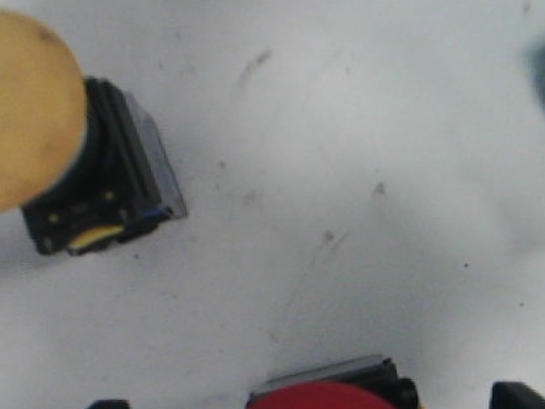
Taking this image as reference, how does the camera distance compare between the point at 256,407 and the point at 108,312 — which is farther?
the point at 108,312

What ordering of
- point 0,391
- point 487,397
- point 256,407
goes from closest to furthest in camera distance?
1. point 256,407
2. point 487,397
3. point 0,391

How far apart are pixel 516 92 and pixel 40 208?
0.124m

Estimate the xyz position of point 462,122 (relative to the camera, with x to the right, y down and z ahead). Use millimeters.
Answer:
(52, -22, 174)

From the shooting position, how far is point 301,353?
0.574 feet

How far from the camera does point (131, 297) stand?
0.603 feet

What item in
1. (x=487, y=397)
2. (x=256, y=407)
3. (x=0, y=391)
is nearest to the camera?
(x=256, y=407)

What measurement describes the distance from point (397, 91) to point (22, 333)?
12.5 centimetres

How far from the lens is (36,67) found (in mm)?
113

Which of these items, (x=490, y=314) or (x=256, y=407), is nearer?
(x=256, y=407)

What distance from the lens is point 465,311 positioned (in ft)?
0.555

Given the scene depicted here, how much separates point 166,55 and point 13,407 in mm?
107

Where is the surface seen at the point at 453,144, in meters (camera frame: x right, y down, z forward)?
(0.050, -0.017, 0.174)

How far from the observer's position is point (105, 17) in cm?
19.4

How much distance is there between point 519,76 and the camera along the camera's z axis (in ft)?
0.567

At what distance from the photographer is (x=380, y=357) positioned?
170mm

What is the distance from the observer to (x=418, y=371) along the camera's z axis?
0.170 m

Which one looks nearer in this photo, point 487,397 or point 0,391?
point 487,397

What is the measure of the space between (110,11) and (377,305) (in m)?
0.114

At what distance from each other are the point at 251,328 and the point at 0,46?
0.097 metres

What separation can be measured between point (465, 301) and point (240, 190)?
69mm

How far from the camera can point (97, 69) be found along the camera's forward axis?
19.3 centimetres

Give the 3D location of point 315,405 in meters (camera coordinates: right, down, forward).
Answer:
(0.006, 0.028, 0.089)
